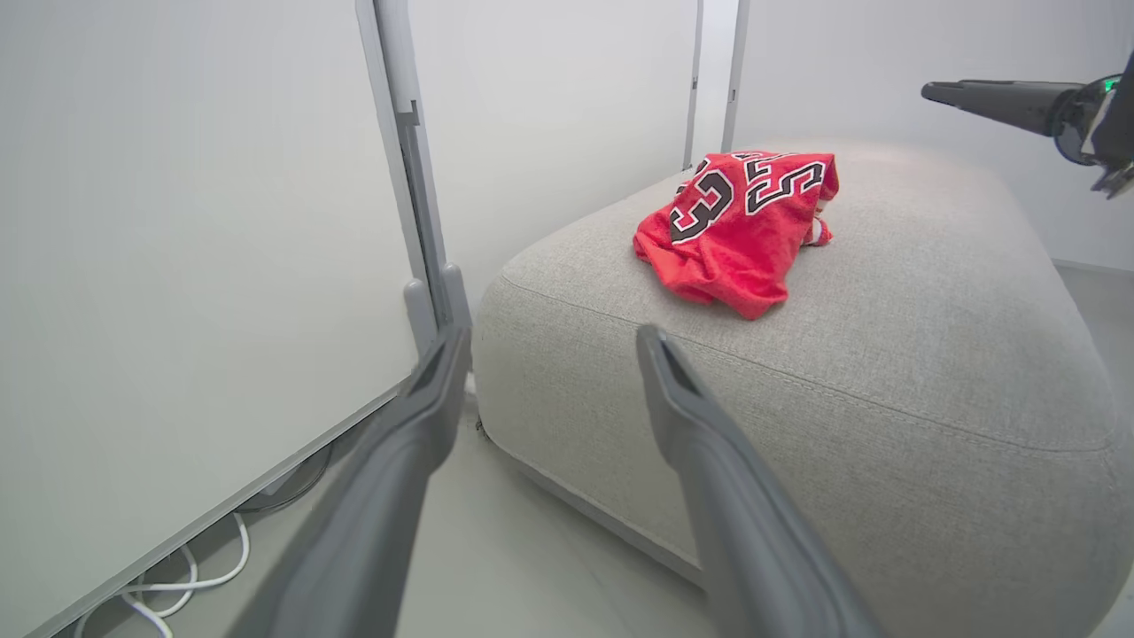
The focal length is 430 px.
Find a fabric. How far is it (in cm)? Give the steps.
Pixel: (722, 237)
Edges: (679, 296), (818, 154)
Span in the image = √((818 - 679)² + (296 - 154)²) = 199 px
True span ≈ 15.8 cm
Depth = focal length × true span / span in the image = 430 × 15.8 / 199 = 34.1 cm
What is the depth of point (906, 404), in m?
0.273
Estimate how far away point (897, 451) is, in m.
0.267
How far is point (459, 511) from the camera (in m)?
0.602
